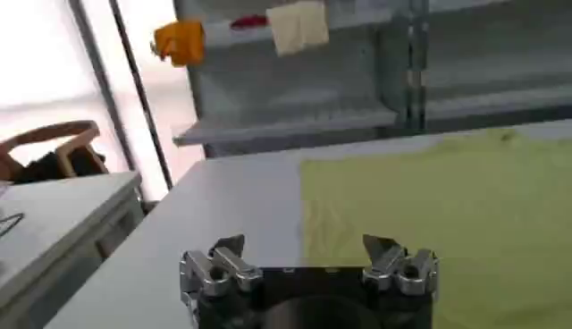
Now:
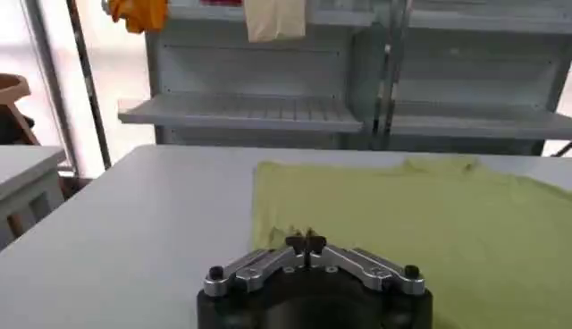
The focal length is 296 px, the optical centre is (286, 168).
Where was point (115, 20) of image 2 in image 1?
[162, 58]
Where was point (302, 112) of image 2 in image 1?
[336, 112]
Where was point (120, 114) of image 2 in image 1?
[174, 139]
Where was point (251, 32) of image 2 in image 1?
[279, 48]
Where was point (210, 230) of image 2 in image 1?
[269, 219]
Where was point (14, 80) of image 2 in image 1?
[87, 124]
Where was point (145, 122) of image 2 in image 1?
[195, 142]
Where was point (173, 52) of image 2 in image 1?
[212, 77]
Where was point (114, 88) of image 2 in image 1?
[167, 116]
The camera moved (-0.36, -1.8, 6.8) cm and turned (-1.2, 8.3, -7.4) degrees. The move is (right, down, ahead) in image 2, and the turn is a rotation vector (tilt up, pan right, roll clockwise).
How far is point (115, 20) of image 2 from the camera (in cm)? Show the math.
Match in image 1: (162, 58)
Lens distortion: small
With the camera's turn undone = (162, 58) rotated by (1.2, -8.3, 7.4) degrees = (124, 23)
Disparity in x = 124 − 115 = 9 px, too small to triangulate
Estimated depth ≈ 93.7 cm
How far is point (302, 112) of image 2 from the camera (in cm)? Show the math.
Match in image 1: (336, 112)
Lens distortion: small
With the camera's turn undone = (336, 112) rotated by (1.2, -8.3, 7.4) degrees = (300, 111)
Disparity in x = 300 − 302 = -2 px, too small to triangulate
Estimated depth ≈ 118.6 cm
